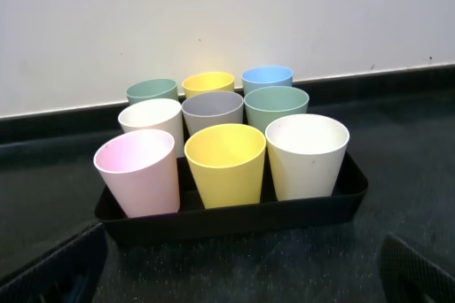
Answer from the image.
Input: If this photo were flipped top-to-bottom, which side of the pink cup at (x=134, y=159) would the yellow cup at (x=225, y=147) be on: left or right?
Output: right
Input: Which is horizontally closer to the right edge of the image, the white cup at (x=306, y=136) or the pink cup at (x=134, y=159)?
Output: the white cup
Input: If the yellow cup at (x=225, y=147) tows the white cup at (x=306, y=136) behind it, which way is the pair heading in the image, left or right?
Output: left
